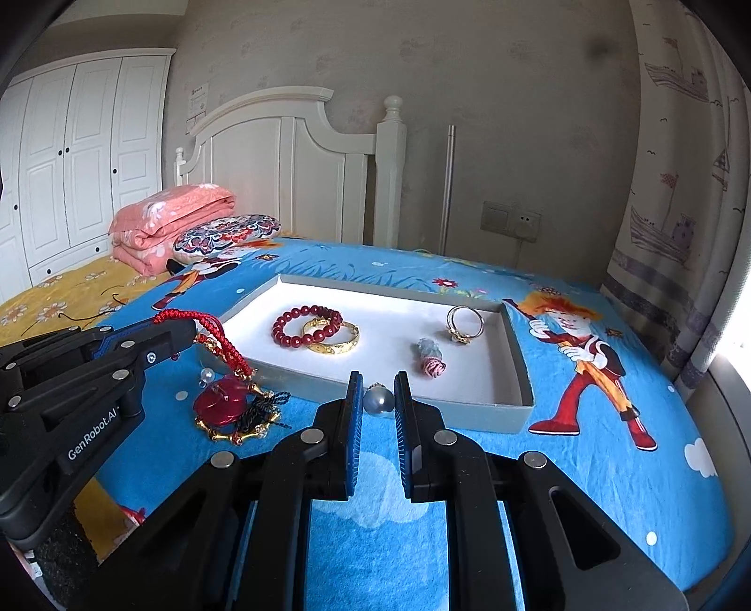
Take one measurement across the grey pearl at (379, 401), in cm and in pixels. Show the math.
Real size ≈ 1.3 cm
Edge pixels: (379, 383), (379, 414)
Size in the image = 414 - 383 = 31 px
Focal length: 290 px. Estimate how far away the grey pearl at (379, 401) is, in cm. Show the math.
Depth = focal length * real size / size in the image = 290 * 1.3 / 31 = 12.2 cm
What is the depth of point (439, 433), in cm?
7.3
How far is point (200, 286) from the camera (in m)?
0.409
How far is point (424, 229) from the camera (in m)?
0.908
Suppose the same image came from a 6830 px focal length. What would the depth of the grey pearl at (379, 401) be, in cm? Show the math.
Depth = focal length * real size / size in the image = 6830 * 1.3 / 31 = 286.4 cm
